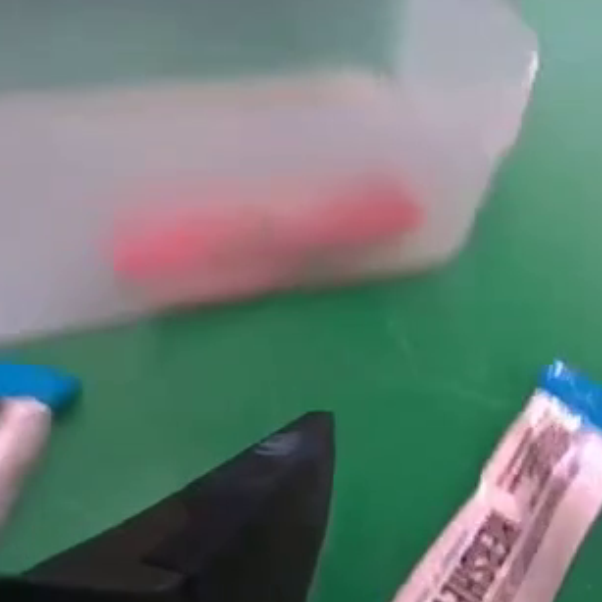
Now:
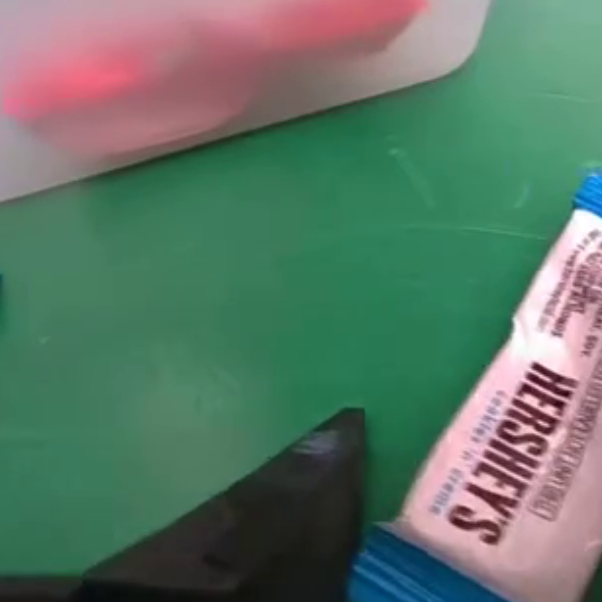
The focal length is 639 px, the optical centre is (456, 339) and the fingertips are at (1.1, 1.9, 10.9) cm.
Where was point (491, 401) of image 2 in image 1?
[458, 536]
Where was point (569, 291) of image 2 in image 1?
[524, 457]
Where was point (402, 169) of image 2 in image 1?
[397, 337]
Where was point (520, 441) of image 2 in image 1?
[476, 571]
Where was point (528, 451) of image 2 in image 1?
[481, 580]
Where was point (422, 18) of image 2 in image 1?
[422, 225]
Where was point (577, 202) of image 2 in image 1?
[536, 385]
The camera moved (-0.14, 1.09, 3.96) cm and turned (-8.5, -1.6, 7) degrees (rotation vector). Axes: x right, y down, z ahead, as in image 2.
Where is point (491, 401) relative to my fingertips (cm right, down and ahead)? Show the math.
Match in image 1: (458, 536)
Lens distortion: small
With the camera's turn undone = (458, 536) rotated by (8.5, 1.6, -7) degrees = (493, 434)
Parallax in y = 434 - 401 = 33 px
Pixels from centre = 434 - 339 = 95 px
Depth = (focal length · move down - pixels from centre · move ahead) / parallax = (639 · 1.09 - 95 · 3.96) / 33 = (696.51 - 376.2) / 33 = 320.31 / 33 = 9.7 cm
Right of the camera = (x - centre x) · depth / focal length = (491 - 456) · 9.7 / 639 = 0.5 cm
Down from the camera = (y - centre y) · depth / focal length = (401 - 339) · 9.7 / 639 = 0.9 cm
From the fingertips = (right, down, depth) - fingertips = (0.5, 0.9, 9.7) - (1.1, 1.9, 10.9) = (-0.6, -1.0, -1.2) cm
Between the fingers? maybe
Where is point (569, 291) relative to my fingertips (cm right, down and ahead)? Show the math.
Match in image 1: (524, 457)
Lens distortion: small
With the camera's turn undone = (524, 457) rotated by (8.5, 1.6, -7) degrees = (549, 351)
Parallax in y = 351 - 291 = 60 px
Pixels from centre = 351 - 339 = 12 px
Depth = (focal length · move down - pixels from centre · move ahead) / parallax = (639 · 1.09 - 12 · 3.96) / 60 = (696.51 - 47.52) / 60 = 648.99 / 60 = 10.8 cm
Right of the camera = (x - centre x) · depth / focal length = (569 - 456) · 10.8 / 639 = 1.9 cm
Down from the camera = (y - centre y) · depth / focal length = (291 - 339) · 10.8 / 639 = -0.8 cm
From the fingertips = (right, down, depth) - fingertips = (1.9, -0.8, 10.8) - (1.1, 1.9, 10.9) = (0.8, -2.7, -0.1) cm
Between the fingers? no
